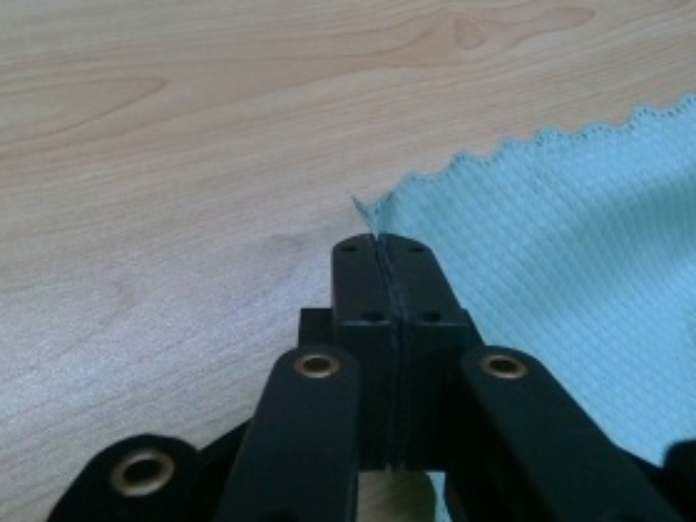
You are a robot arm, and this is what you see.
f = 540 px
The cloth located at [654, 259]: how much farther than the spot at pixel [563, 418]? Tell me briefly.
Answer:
About 8.6 cm.
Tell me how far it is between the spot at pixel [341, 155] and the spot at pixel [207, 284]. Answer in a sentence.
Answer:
It comes to 5.5 cm.
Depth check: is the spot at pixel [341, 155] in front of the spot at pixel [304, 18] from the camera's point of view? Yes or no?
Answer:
Yes
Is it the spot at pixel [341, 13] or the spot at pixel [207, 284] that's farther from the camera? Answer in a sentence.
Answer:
The more distant is the spot at pixel [341, 13].
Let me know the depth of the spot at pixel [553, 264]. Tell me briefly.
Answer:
About 13.2 cm from the camera.
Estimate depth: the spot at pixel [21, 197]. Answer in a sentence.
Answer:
That's 13.0 cm.
